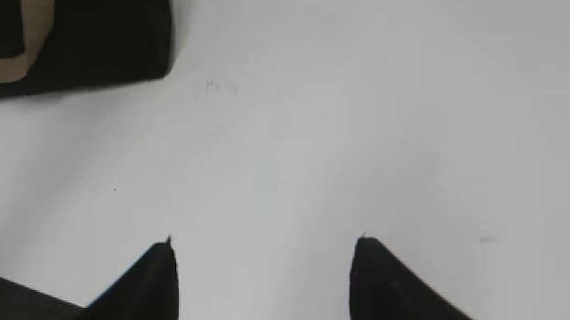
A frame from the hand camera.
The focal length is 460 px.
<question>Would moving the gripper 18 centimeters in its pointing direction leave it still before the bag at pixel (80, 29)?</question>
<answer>yep</answer>
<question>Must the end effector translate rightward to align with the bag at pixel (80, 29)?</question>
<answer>nope</answer>
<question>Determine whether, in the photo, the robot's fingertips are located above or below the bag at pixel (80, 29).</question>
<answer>below</answer>
